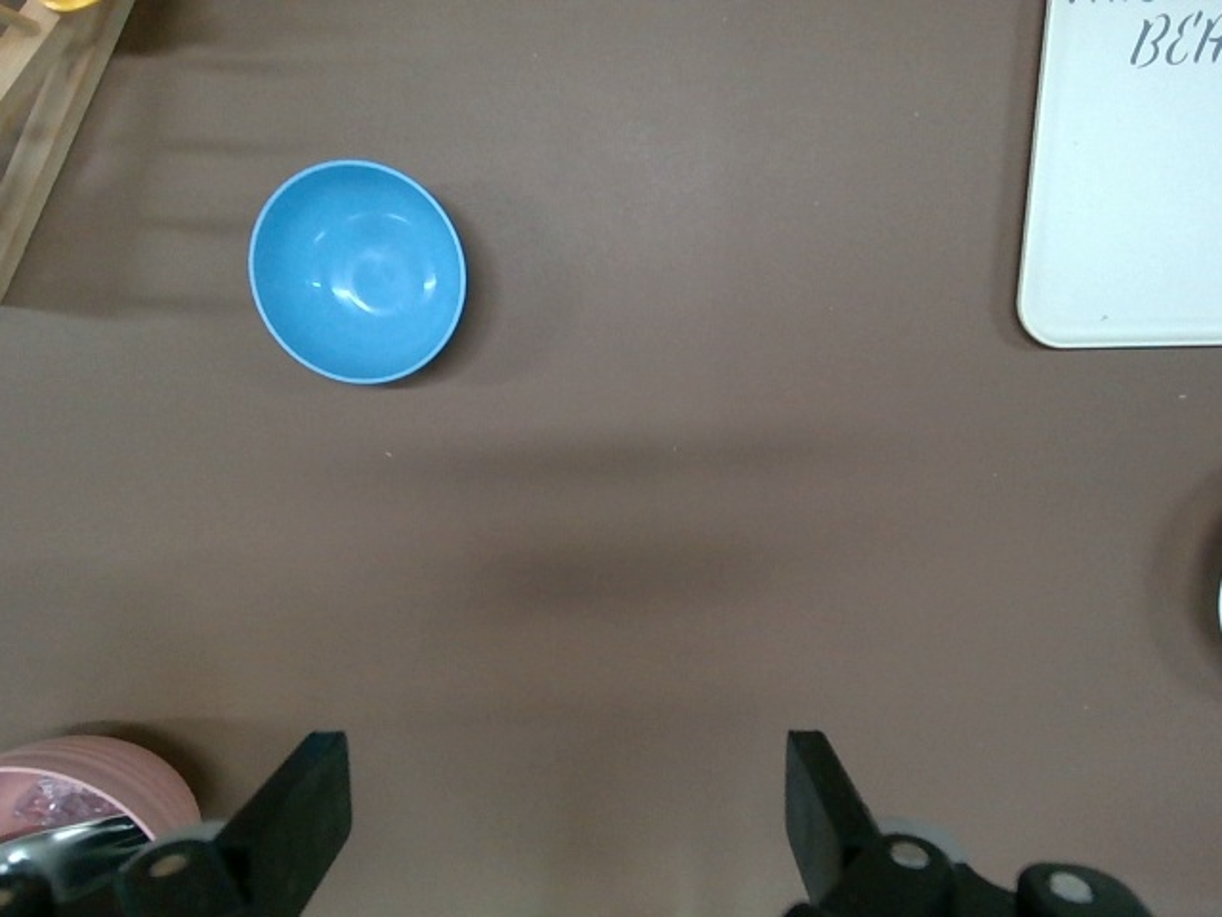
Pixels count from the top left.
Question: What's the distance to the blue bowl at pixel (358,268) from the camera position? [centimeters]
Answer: 49.5 centimeters.

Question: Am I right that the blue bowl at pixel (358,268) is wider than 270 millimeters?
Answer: No.

